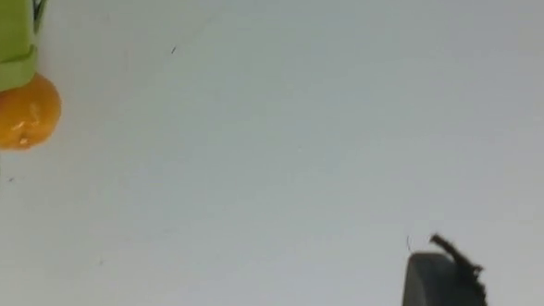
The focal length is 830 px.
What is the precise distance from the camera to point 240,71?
0.772m

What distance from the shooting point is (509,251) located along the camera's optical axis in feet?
2.765

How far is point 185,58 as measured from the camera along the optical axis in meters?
0.763

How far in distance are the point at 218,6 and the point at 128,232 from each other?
0.792 ft

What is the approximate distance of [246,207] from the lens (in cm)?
81.6

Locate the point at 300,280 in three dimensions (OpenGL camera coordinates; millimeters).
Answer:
(28, -127, -844)

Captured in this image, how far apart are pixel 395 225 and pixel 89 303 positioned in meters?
0.314

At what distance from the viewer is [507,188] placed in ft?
2.686

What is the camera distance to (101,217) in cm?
81.1

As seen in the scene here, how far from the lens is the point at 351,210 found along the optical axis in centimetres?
82.3

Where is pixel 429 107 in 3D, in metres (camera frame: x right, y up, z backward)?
(0.146, 0.043, -0.790)

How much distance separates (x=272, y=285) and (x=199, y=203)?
0.113 metres

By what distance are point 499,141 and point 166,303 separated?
35.9cm

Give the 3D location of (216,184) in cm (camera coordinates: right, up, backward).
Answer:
(-5.4, -3.0, -80.7)

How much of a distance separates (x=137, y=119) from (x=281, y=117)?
5.36 inches

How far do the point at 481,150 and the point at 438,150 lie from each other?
0.129 ft

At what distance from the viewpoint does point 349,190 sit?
0.816 metres

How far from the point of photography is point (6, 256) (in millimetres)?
816
